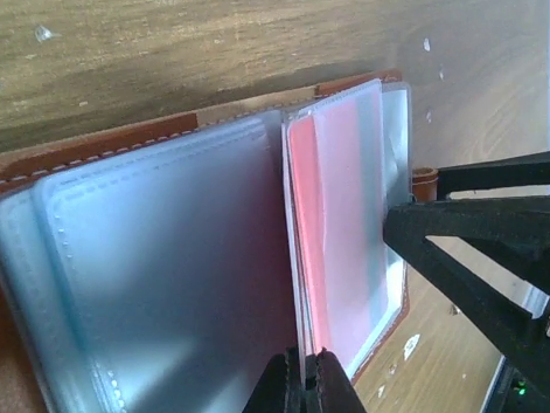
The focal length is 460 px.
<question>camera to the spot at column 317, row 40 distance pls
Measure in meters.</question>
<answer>0.137 m</answer>
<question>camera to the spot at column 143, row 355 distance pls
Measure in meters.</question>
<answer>0.086 m</answer>
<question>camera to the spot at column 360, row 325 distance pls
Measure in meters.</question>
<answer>0.155 m</answer>
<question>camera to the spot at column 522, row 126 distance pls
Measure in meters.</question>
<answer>0.377 m</answer>
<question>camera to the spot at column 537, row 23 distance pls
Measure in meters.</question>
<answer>0.399 m</answer>
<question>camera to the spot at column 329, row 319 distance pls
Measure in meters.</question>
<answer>0.135 m</answer>
